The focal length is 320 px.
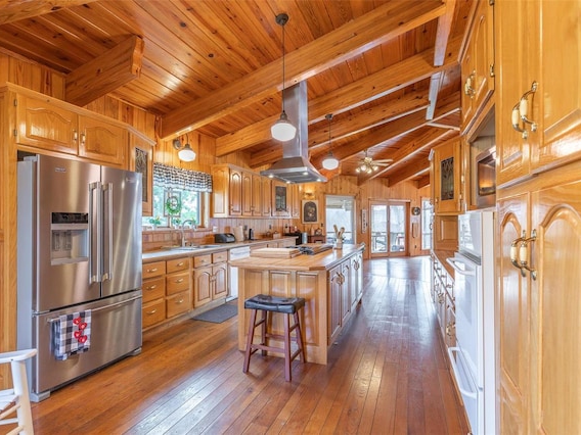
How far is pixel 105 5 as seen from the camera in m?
2.35

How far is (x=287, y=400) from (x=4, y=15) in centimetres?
305

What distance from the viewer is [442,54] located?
3.30 m

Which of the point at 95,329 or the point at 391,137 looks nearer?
the point at 95,329

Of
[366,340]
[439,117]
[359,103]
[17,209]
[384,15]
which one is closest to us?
[17,209]

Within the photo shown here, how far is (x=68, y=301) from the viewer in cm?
244

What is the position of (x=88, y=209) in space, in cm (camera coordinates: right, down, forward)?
(-160, -6, 257)

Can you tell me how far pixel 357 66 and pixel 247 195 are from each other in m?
3.03

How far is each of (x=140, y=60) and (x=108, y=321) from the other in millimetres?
2235

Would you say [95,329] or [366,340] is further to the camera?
[366,340]

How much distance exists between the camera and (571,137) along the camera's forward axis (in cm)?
65

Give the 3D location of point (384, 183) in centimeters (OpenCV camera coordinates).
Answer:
(306, -112, 1031)

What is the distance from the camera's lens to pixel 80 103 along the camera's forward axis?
311 centimetres

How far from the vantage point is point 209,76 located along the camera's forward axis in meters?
3.51

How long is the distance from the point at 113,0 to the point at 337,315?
3170 millimetres

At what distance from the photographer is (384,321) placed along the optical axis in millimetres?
3955

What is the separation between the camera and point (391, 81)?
12.7 ft

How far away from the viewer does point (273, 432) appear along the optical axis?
6.31ft

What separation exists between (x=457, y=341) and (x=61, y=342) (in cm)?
274

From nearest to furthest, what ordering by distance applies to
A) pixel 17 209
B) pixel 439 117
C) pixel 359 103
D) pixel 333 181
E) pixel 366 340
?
pixel 17 209, pixel 366 340, pixel 359 103, pixel 439 117, pixel 333 181

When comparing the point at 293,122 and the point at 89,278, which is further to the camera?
the point at 293,122

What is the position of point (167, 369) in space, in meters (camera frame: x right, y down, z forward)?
(-1.05, 1.30, 2.77)

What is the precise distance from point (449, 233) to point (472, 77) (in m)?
3.07
